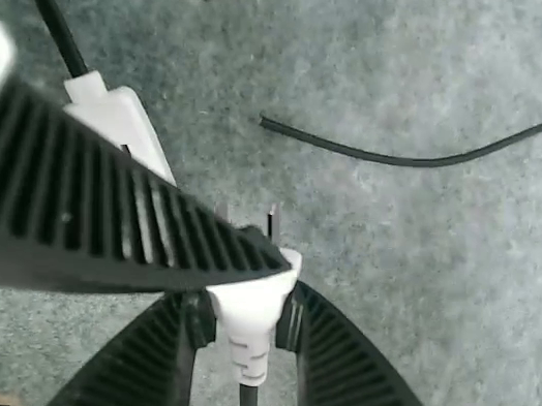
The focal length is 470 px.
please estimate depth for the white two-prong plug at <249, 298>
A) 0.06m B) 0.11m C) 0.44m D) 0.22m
B) 0.11m
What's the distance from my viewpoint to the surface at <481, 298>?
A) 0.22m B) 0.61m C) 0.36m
A) 0.22m
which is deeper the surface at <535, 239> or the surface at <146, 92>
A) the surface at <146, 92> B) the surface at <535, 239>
B) the surface at <535, 239>
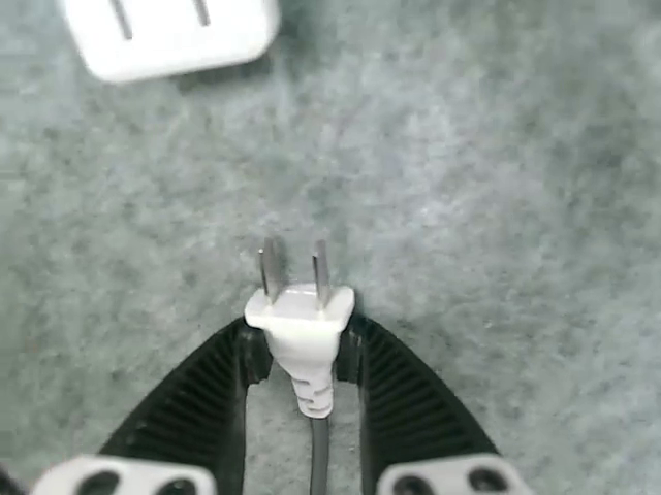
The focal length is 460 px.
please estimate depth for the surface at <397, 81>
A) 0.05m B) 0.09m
B) 0.09m
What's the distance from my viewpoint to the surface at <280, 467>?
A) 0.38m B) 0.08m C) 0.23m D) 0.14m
D) 0.14m
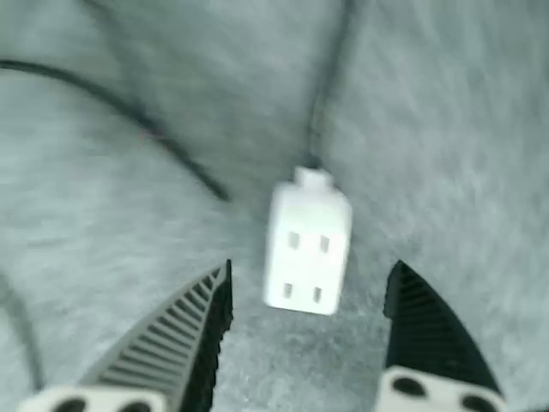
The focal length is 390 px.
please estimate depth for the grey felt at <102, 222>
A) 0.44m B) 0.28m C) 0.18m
C) 0.18m
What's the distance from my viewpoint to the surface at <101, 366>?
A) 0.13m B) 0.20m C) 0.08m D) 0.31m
C) 0.08m
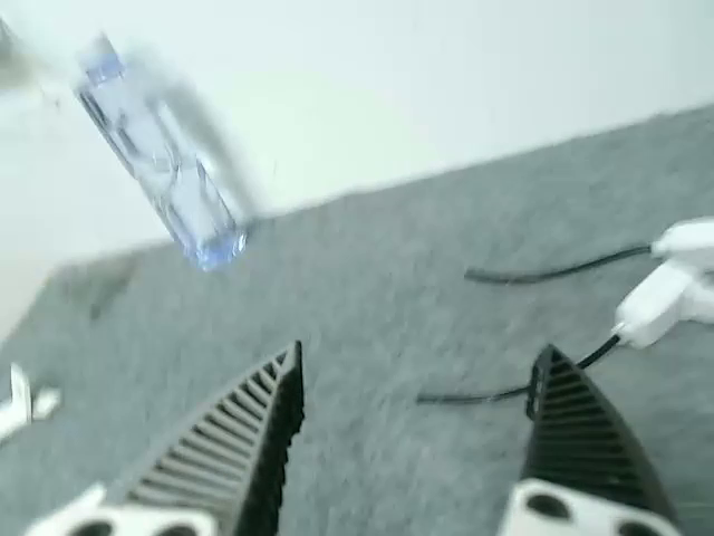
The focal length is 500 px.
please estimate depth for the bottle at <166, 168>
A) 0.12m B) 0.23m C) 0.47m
C) 0.47m
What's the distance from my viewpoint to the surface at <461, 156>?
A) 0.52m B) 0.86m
A) 0.52m
